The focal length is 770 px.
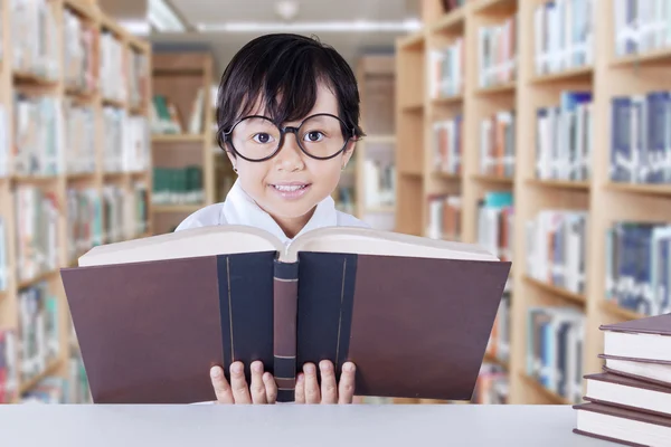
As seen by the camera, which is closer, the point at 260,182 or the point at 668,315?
the point at 668,315

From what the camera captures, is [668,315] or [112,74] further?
[112,74]

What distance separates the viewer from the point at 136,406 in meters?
0.92

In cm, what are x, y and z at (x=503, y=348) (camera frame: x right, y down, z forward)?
(75, 55, 342)

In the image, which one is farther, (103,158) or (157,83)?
(157,83)

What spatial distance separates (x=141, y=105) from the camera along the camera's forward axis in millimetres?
5160

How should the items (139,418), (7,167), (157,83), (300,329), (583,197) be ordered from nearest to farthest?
(139,418) < (300,329) < (7,167) < (583,197) < (157,83)

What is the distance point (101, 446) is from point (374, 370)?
42cm

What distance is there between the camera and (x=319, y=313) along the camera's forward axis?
101 cm

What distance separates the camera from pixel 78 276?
0.95m

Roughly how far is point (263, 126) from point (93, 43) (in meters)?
2.87

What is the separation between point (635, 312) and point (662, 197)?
466mm

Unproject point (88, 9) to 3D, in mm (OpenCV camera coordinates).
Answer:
(-1220, -1060, 3818)

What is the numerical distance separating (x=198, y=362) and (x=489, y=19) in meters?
3.05

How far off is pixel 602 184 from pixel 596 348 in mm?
543

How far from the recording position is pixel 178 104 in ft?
19.6

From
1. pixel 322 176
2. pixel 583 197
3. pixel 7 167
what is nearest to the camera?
pixel 322 176

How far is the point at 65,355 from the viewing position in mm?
3348

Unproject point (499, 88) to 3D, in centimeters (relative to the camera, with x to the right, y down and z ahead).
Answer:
(72, -59, 340)

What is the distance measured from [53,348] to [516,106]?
7.44 feet

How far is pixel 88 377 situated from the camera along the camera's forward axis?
3.33 feet

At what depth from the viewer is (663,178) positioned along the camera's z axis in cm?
217

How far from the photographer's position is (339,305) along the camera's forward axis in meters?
1.01
